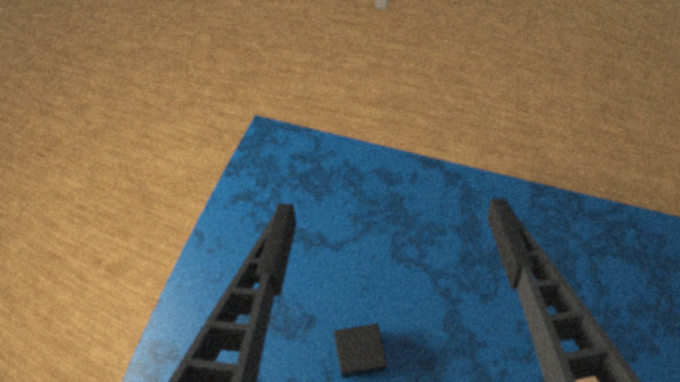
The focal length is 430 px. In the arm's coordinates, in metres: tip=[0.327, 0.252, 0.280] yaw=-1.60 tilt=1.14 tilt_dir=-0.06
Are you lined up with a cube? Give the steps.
Cube: at (360, 350)
Spot straight below the gripper: (367, 353)
Error right in the image ~ -0.008 m
Error up in the image ~ 0.003 m
Image right, in the arm's axes = (cos(yaw), sin(yaw)) = (cos(-1.60), sin(-1.60)) = (-0.029, -1.000)
Image up, in the arm's axes = (-sin(yaw), cos(yaw)) = (1.000, -0.029)
Move = error right * image right + error up * image up = -0.008 * (-0.029, -1.000) + 0.003 * (1.000, -0.029) = (0.003, 0.008) m
Target = tip + move = (0.327, 0.252) + (0.003, 0.008) = (0.330, 0.260) m
Length of the move = sqrt(0.003**2 + 0.008**2) = 0.009 m
Lined up (within 0.02 m)? 0.009 < 0.02, so yes
